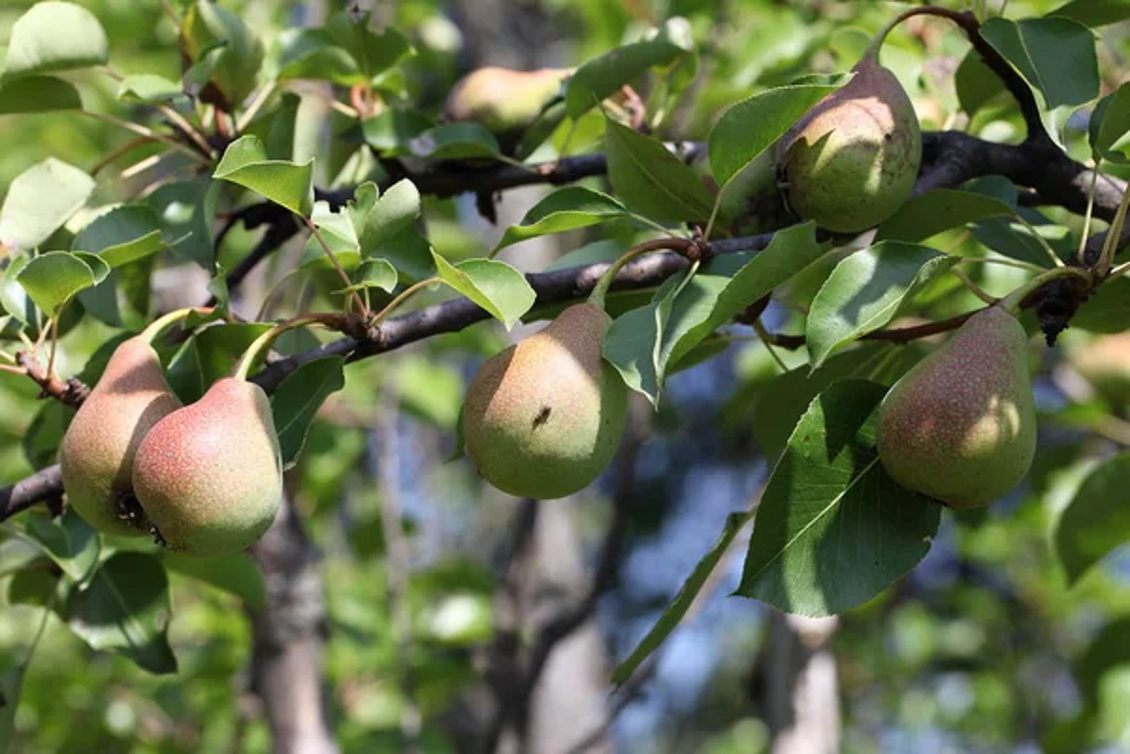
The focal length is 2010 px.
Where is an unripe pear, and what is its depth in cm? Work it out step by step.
Location: (547, 409)
Edges: (505, 491), (599, 308)
Apparent size = √((599 − 505)² + (491 − 308)²) = 206 px
True size ≈ 7.1 cm
Distance from the camera = focal length × true size ÷ apparent size = 2010 × 7.1 ÷ 206 = 69.3 cm
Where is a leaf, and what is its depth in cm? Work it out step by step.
Location: (835, 513)
Edges: (810, 615), (865, 383)
Apparent size = √((865 − 810)² + (615 − 383)²) = 238 px
True size ≈ 8.3 cm
Distance from the camera = focal length × true size ÷ apparent size = 2010 × 8.3 ÷ 238 = 70.1 cm
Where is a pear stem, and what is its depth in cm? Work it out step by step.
Location: (274, 334)
Edges: (232, 372), (339, 315)
Apparent size = √((339 − 232)² + (372 − 315)²) = 121 px
True size ≈ 4.5 cm
Distance from the camera = focal length × true size ÷ apparent size = 2010 × 4.5 ÷ 121 = 74.8 cm
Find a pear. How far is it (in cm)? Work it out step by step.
Location: (963, 415)
Edges: (927, 494), (1008, 313)
Apparent size = √((1008 − 927)² + (494 − 313)²) = 198 px
True size ≈ 6.6 cm
Distance from the camera = focal length × true size ÷ apparent size = 2010 × 6.6 ÷ 198 = 67.0 cm
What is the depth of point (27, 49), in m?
0.897
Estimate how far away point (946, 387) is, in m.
0.674
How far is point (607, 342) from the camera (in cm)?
69.6
